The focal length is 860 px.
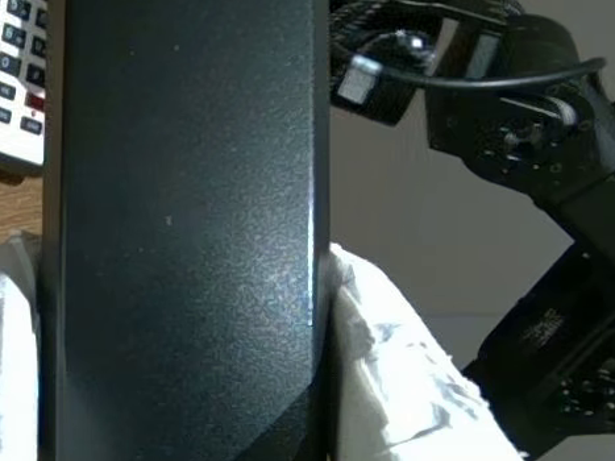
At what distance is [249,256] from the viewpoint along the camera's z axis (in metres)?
0.10

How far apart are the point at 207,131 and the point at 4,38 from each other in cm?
37.0

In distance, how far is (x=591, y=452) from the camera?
0.82 m

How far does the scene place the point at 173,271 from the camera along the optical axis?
0.318 feet

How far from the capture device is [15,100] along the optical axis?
0.43 meters

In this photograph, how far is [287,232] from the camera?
0.329 ft

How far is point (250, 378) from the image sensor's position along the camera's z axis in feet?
0.32

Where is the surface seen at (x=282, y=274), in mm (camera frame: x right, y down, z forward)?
(-3, 5, 99)

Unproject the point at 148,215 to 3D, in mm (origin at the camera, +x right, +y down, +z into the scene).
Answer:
(-18, -2, 97)

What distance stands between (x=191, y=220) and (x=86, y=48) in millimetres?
24

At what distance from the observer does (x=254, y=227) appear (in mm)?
100

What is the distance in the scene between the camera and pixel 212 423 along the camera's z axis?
3.74 inches

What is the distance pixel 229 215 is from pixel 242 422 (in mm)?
24

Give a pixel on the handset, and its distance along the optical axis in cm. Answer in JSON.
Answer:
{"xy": [181, 154], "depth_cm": 9.9}
